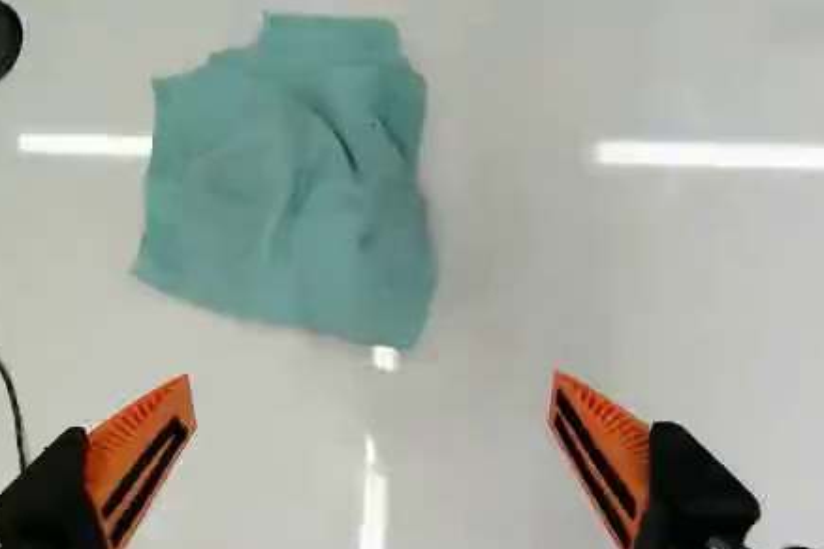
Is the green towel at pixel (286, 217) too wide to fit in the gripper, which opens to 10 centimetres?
yep
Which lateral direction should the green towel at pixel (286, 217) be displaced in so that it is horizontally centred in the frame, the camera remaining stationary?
right
